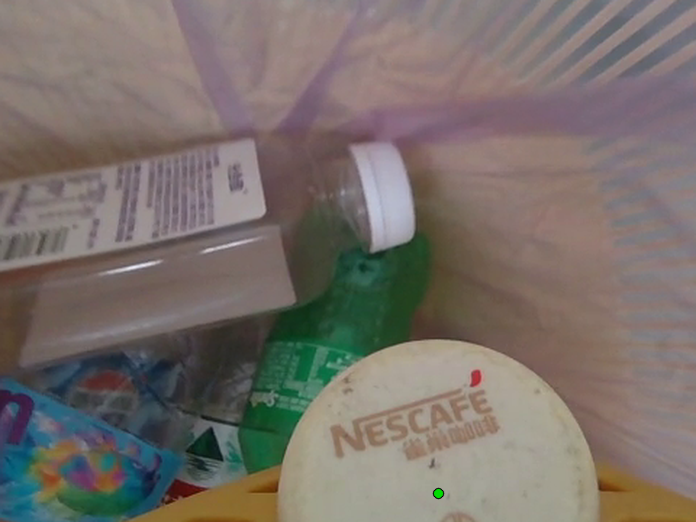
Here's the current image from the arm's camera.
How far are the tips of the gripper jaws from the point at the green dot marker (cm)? 4.2 centimeters
